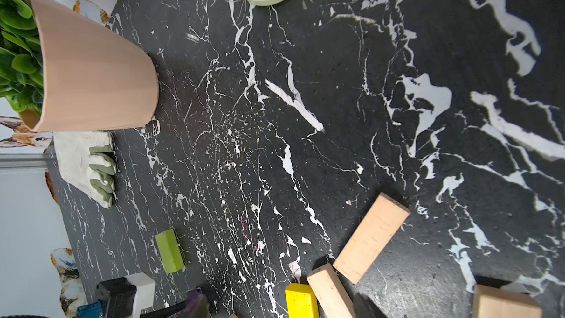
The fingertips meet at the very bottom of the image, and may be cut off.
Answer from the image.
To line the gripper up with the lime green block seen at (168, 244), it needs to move 177 millimeters to the left.
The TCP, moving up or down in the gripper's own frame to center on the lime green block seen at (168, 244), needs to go 134 millimeters down.
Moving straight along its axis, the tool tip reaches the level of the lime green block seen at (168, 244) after 190 millimeters.
